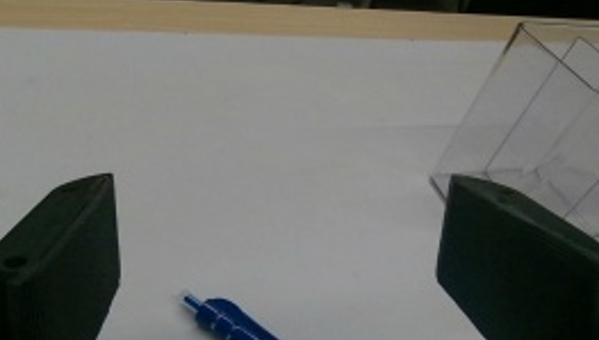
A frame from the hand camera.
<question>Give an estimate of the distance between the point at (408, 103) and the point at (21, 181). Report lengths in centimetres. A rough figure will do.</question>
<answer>27</answer>
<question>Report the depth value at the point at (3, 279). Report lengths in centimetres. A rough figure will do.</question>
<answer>6</answer>
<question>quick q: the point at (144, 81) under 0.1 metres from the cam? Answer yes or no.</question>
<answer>no</answer>
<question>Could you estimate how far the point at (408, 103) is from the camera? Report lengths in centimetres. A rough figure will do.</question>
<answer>38</answer>
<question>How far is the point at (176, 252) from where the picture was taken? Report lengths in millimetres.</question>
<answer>230</answer>
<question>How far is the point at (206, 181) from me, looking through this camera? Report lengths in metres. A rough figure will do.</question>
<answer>0.27</answer>
